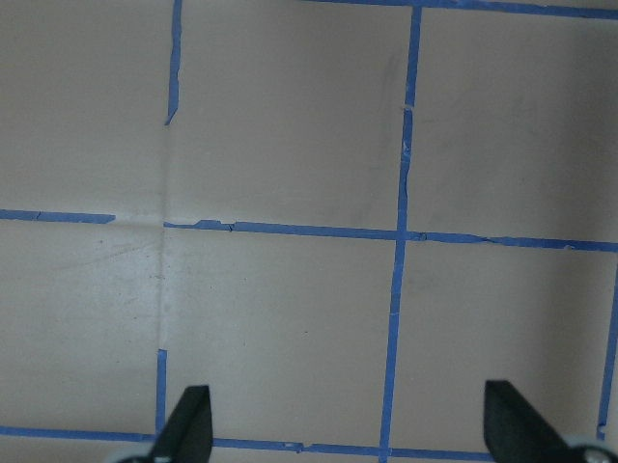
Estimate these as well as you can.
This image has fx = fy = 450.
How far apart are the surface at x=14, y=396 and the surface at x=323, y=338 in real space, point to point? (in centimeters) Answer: Approx. 34.8 centimeters.
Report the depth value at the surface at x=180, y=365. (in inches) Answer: Approx. 19.2 inches.
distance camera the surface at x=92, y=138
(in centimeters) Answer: Approx. 46.9 centimeters.
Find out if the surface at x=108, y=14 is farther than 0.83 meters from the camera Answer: No.
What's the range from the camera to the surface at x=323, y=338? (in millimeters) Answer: Approx. 486 millimeters.
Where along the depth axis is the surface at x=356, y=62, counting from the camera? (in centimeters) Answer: Approx. 46.2 centimeters.
